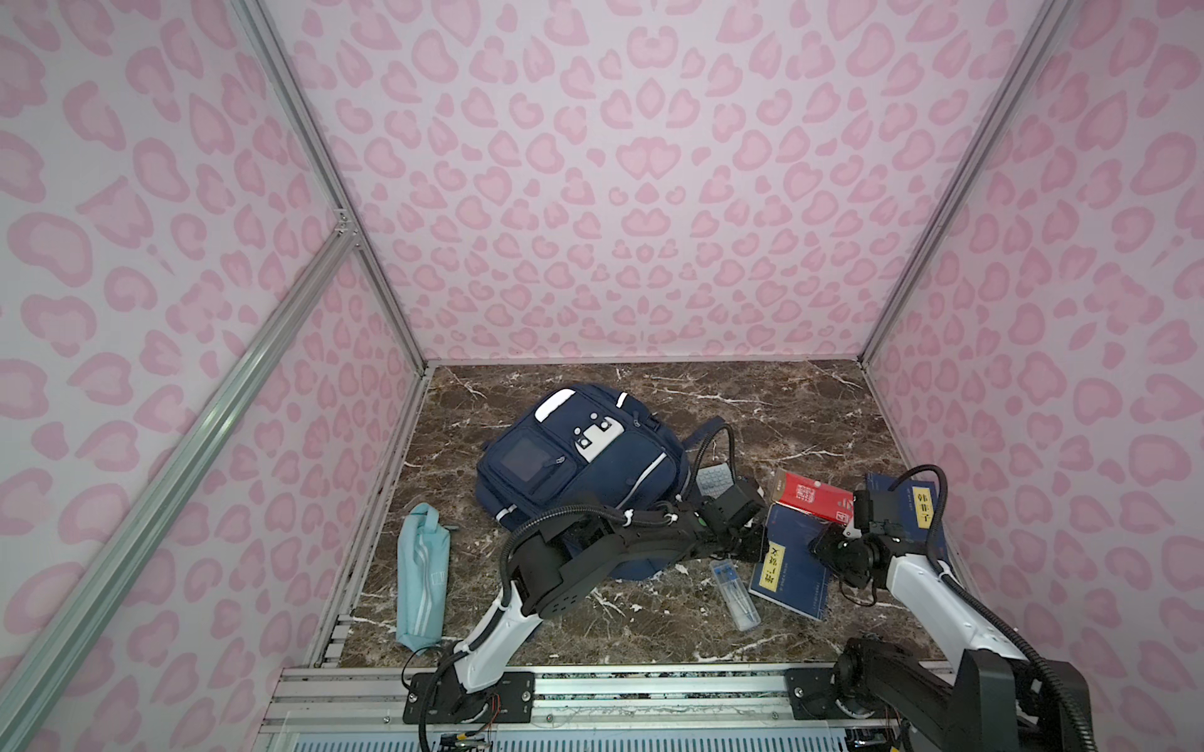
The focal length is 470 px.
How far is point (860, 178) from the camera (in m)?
0.916
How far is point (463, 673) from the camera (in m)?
0.625
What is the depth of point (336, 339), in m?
0.942
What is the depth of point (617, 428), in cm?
100.8
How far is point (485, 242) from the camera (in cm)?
101.0
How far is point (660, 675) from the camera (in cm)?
78.1
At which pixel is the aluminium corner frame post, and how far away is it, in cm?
(352, 224), 93.2 cm
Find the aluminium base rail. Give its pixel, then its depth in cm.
(362, 710), 73.8 cm
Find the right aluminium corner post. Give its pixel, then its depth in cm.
(954, 196), 90.5 cm
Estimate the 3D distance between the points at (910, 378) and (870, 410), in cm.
11.6
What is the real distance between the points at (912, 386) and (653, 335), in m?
0.624
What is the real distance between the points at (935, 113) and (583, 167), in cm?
63.4
